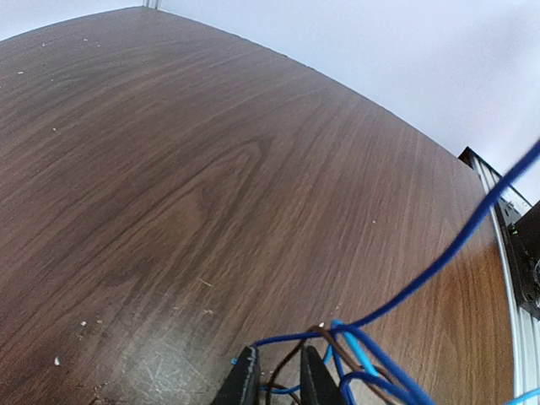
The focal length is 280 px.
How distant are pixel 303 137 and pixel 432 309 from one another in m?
0.176

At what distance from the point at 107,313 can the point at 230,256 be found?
69 millimetres

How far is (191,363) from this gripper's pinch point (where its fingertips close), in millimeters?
41

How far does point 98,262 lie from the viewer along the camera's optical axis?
11.8cm

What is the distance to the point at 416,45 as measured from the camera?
0.358 meters

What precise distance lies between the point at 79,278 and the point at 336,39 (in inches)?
18.66

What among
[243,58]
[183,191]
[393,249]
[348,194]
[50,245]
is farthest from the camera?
[243,58]

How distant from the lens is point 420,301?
168 millimetres

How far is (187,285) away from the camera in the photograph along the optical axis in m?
0.128

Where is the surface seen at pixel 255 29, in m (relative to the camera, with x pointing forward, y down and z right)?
(0.445, -0.332, -0.040)

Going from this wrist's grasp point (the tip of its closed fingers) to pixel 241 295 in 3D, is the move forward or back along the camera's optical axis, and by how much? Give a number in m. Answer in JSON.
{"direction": "forward", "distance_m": 0.041}

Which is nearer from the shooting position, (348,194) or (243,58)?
(348,194)

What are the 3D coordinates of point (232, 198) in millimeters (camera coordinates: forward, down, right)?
(174, -8, -28)

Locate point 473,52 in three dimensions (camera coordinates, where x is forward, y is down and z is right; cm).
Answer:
(32.2, -24.7, 30.7)

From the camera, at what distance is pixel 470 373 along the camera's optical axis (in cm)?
14.0

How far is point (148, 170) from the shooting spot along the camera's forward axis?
6.53 inches

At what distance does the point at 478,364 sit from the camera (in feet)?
0.479

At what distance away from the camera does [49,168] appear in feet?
0.455

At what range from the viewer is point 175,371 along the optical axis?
101mm

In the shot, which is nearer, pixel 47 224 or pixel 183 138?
pixel 47 224

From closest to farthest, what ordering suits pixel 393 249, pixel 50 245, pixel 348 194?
pixel 50 245 → pixel 393 249 → pixel 348 194

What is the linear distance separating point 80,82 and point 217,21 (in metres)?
0.359

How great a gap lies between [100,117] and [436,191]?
0.327m

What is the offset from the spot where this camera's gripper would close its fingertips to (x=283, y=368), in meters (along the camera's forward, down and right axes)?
(0.024, 0.019, 0.002)

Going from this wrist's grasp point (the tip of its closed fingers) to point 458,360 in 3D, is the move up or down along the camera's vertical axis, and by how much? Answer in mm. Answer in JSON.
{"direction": "down", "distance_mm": 47}

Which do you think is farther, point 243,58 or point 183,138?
point 243,58
